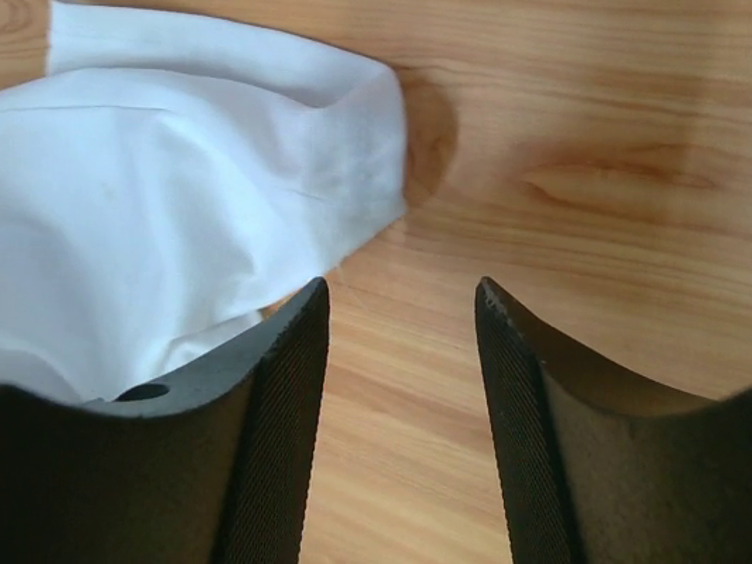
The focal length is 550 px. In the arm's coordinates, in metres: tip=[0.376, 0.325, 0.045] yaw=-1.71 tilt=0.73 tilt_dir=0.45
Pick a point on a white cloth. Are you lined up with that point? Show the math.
White cloth: pixel (192, 165)
Spot straight below the gripper: (438, 269)
Gap right in the picture ≈ -0.078 m
Gap up in the picture ≈ 0.030 m
Picture right, in the arm's axes = (cos(yaw), sin(yaw)) = (cos(-1.71), sin(-1.71)) = (-0.139, -0.990)
Picture up, in the arm's axes = (-sin(yaw), cos(yaw)) = (0.990, -0.139)
Move = gap right × picture right + gap up × picture up = -0.078 × (-0.139, -0.990) + 0.030 × (0.990, -0.139) = (0.041, 0.073) m
New position = tip + move = (0.376, 0.325) + (0.041, 0.073) = (0.417, 0.398) m
Distance to move = √(0.041² + 0.073²) = 0.084 m
Lined up (within 0.02 m)? 0.084 ≥ 0.02, so no
